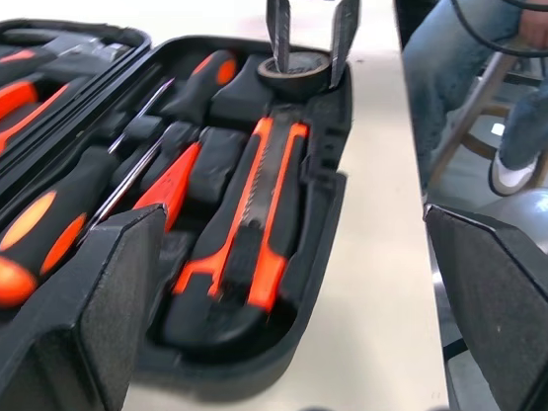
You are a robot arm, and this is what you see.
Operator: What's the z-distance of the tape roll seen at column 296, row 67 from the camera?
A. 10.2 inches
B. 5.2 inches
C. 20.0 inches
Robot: A
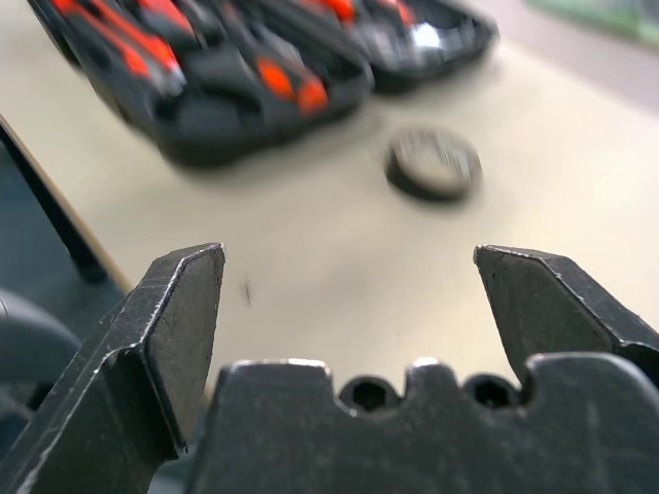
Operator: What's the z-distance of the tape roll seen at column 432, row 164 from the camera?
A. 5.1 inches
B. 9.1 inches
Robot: B
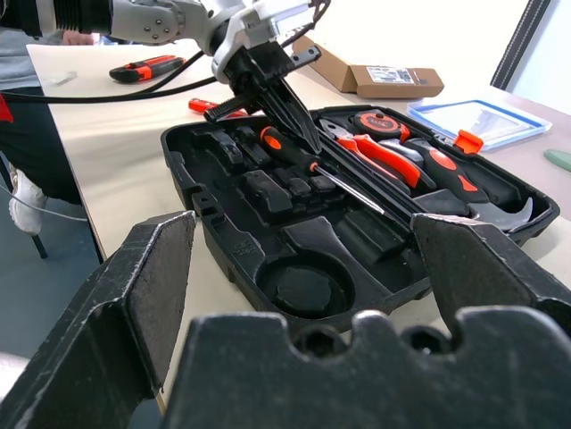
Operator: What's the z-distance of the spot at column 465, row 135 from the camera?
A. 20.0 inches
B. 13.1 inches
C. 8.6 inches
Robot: B
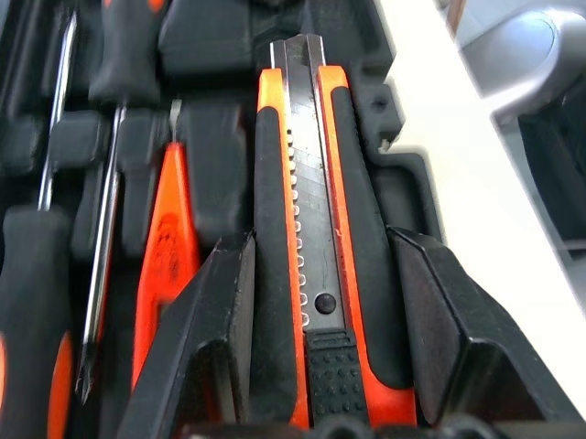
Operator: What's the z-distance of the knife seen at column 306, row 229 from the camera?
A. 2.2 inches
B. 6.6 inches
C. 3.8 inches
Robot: C
